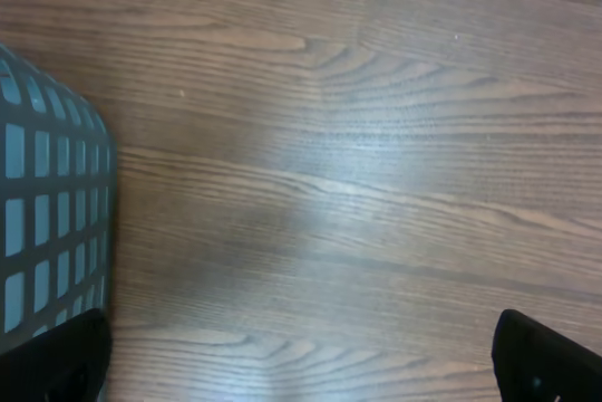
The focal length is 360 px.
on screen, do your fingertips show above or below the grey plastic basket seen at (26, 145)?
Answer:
Below
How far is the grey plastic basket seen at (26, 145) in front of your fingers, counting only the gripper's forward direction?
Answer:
About 3.9 in
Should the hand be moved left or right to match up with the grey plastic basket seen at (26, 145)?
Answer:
Left
